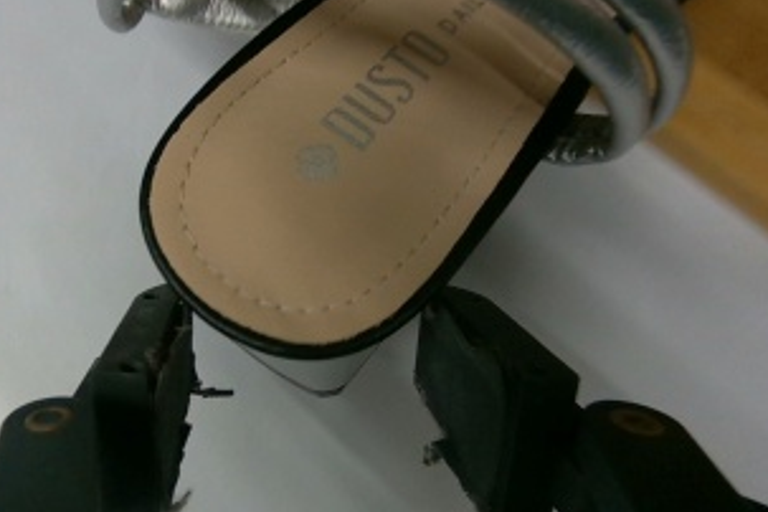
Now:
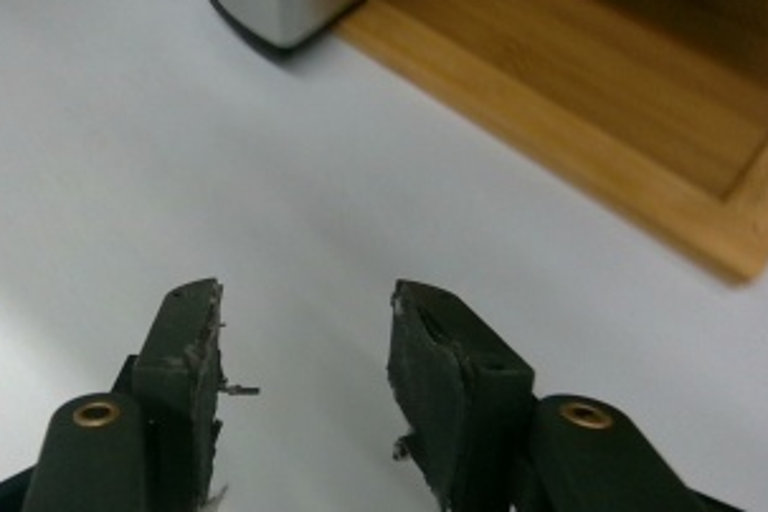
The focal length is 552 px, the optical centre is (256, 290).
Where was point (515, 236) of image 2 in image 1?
[722, 343]
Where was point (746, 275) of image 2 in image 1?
out of view
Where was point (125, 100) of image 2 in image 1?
[157, 100]
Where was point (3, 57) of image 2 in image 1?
out of view
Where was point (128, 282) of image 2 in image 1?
hidden
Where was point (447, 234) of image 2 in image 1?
[620, 334]
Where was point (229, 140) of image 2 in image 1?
hidden
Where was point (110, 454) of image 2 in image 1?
on the gripper
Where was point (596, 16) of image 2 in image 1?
out of view
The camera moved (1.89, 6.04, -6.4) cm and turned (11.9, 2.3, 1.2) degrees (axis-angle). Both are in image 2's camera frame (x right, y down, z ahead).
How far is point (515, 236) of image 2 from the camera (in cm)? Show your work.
In image 1: (722, 343)
Lens distortion: small
Without the rotation = (722, 343) rotated by (-11.9, -2.3, -1.2) degrees = (705, 449)
Shift in y = 449 - 236 = 213 px
Pixels from centre = 449 - 290 = 159 px
Depth = (focal length * move down - pixels from centre * move ahead) / shift = (552 * 6.04 - 159 * (-6.4)) / 213 = (3334.08 - (-1017.6)) / 213 = 4351.68 / 213 = 20.4 cm
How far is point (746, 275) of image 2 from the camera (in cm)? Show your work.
In image 1: out of view, so can't triangulate
Depth ≈ 18.8 cm
